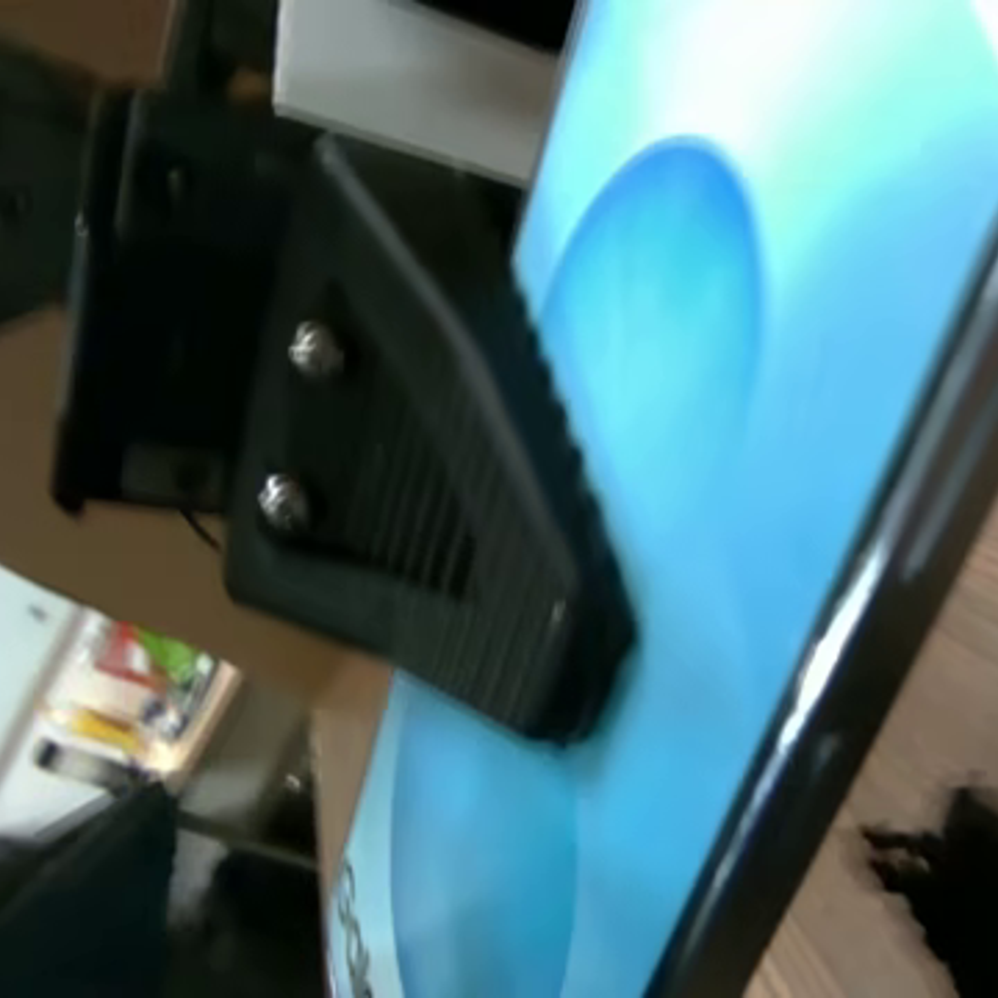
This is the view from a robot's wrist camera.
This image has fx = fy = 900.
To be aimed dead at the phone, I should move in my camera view up.
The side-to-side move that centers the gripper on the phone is 18 mm to the right.
